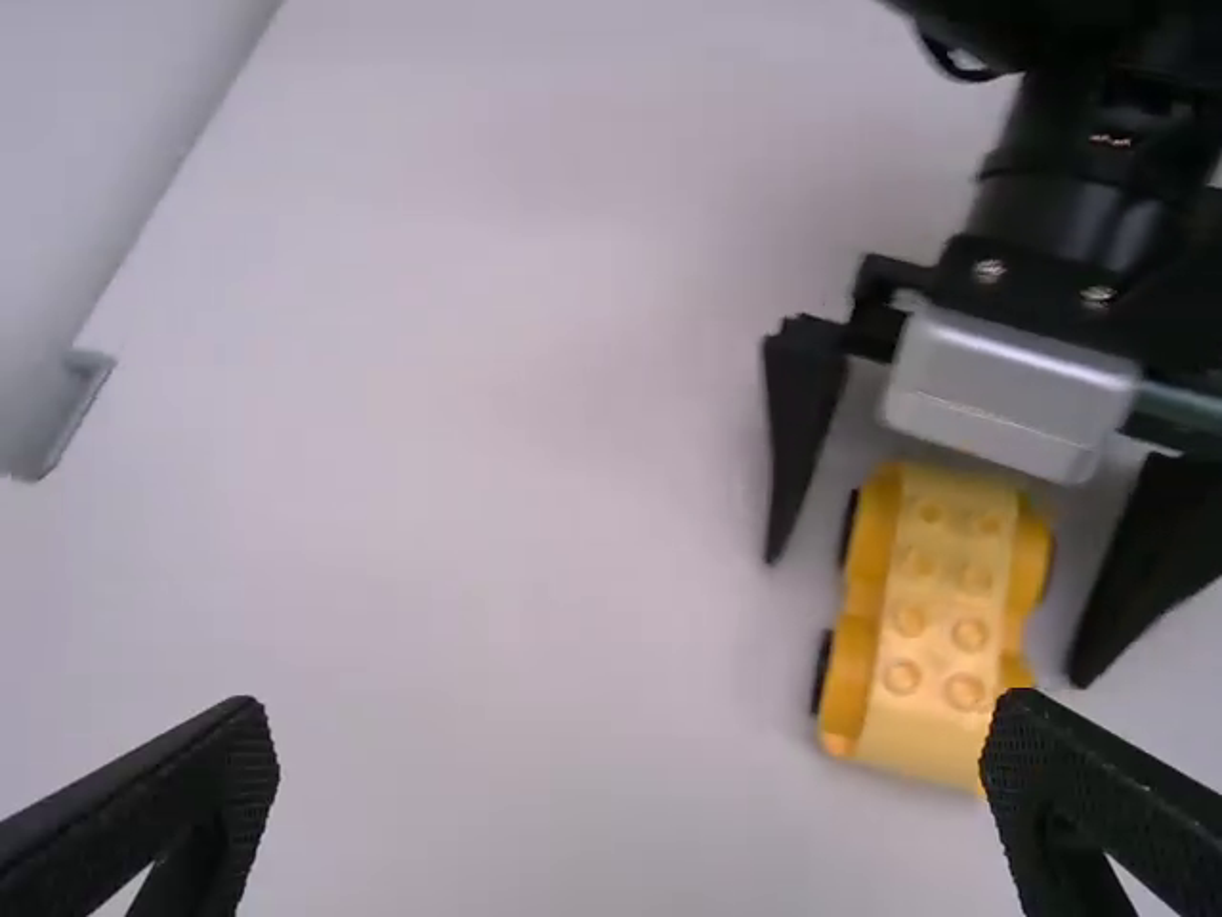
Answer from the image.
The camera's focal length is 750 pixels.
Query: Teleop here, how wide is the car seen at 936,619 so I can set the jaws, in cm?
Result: 5.3 centimeters
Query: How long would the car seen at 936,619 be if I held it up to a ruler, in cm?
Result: 9.1 centimeters
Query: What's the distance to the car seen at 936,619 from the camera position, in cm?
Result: 20.7 centimeters
